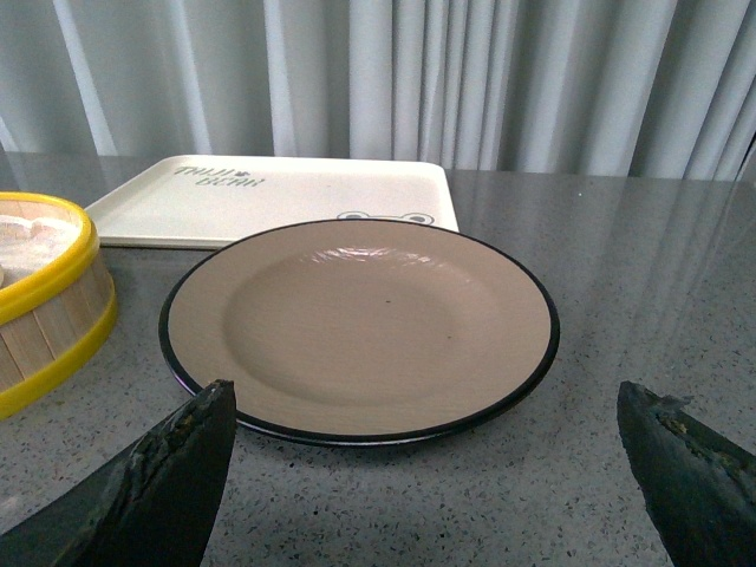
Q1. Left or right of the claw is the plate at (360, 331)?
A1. left

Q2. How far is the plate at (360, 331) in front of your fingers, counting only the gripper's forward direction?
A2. 6.8 in

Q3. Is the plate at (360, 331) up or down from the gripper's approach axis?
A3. down

